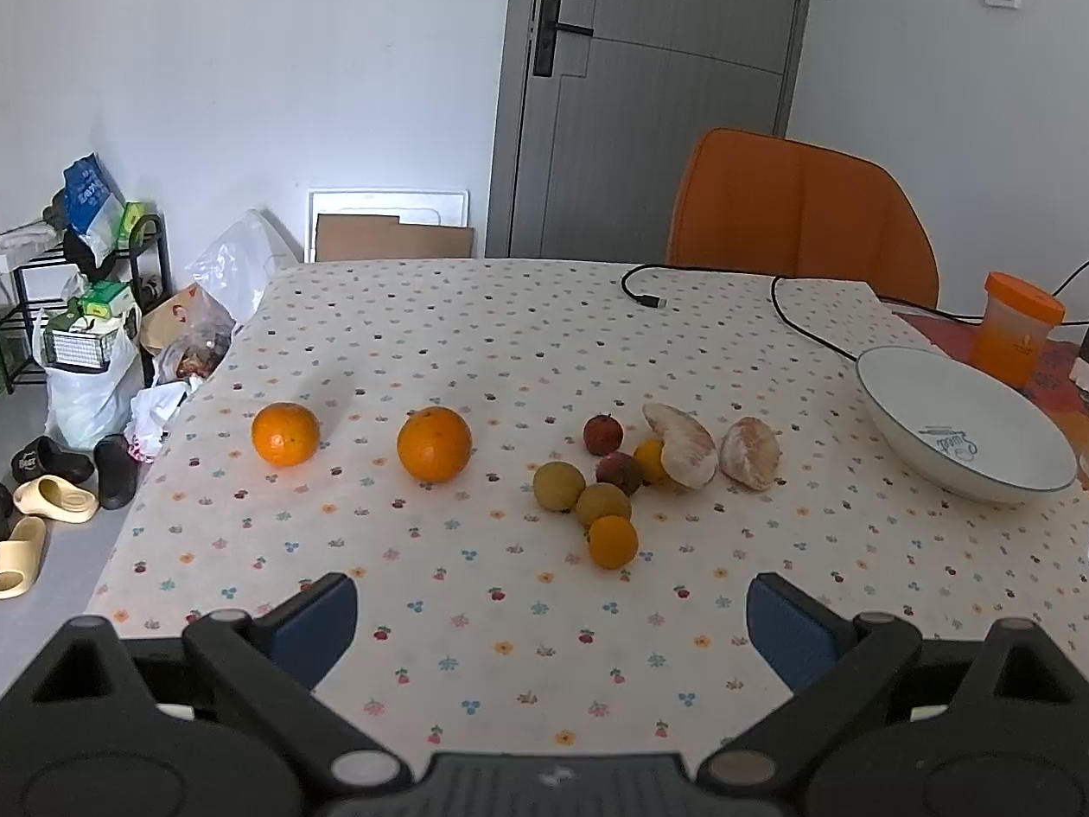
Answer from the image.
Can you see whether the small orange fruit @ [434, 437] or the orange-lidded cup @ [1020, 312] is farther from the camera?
orange-lidded cup
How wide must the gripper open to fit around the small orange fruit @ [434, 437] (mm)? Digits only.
41
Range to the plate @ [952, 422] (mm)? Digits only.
482
